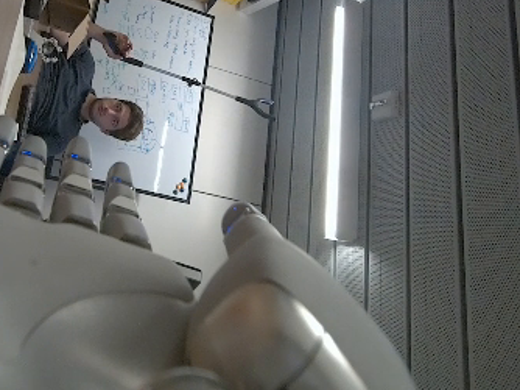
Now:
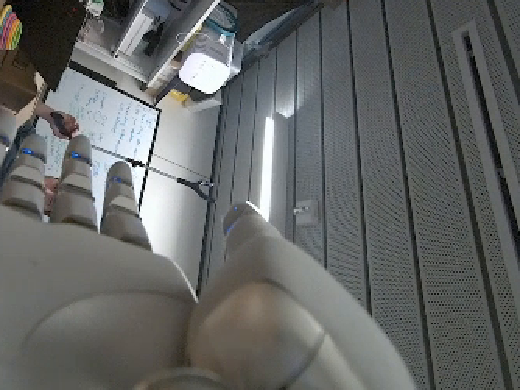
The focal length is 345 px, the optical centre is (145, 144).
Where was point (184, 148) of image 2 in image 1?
[241, 56]
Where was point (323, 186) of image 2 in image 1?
[405, 74]
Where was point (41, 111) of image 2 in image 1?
[93, 31]
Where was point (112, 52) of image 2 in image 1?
out of view
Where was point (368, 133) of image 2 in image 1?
[467, 3]
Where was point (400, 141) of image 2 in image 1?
[512, 5]
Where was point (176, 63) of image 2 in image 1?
out of view
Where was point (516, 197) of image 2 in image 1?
out of view
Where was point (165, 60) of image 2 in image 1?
out of view
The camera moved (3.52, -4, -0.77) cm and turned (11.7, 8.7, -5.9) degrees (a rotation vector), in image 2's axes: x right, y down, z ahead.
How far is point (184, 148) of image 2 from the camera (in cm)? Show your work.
Match in image 1: (241, 56)
Lens distortion: small, but non-square pixels can throw off triangulation
Depth ≈ 286.7 cm
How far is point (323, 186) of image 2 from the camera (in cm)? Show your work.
Match in image 1: (405, 74)
Lens distortion: small, but non-square pixels can throw off triangulation
Depth ≈ 182.6 cm
